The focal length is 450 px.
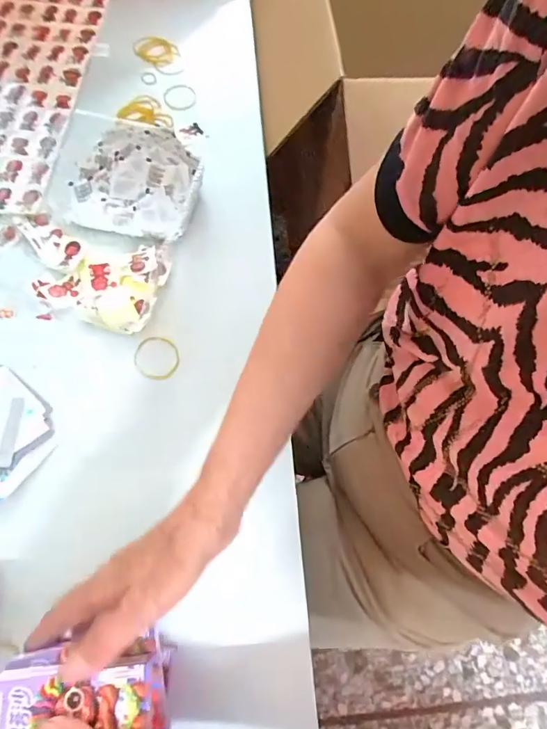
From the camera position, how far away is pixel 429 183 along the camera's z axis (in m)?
0.259

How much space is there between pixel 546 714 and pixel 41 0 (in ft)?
4.926

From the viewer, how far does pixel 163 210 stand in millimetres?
492

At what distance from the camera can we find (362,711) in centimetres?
89.0

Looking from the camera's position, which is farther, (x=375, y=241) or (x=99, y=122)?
(x=99, y=122)

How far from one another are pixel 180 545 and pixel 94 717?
4.15 inches

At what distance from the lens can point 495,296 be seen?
0.245 metres

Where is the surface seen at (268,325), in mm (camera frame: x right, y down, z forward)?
(-4, -27, 317)

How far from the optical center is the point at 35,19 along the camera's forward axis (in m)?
0.612

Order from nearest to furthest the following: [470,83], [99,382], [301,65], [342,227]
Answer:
1. [470,83]
2. [342,227]
3. [99,382]
4. [301,65]

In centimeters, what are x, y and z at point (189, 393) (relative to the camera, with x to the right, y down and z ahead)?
(-8.0, 2.7, 43.1)

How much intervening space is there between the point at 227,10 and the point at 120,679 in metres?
0.837

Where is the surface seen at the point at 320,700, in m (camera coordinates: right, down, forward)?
(0.092, 0.660, 0.890)

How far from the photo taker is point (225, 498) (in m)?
0.284

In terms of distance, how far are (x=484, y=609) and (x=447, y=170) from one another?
389mm

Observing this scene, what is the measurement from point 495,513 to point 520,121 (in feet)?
0.654

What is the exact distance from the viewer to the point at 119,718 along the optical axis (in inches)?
10.26

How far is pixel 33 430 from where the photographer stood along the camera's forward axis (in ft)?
1.307

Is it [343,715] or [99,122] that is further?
[343,715]

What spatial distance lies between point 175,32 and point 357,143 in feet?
1.238

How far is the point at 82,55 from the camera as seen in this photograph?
1.949 ft

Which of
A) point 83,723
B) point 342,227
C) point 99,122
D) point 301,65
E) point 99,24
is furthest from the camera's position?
point 301,65

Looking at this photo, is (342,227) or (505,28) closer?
(505,28)
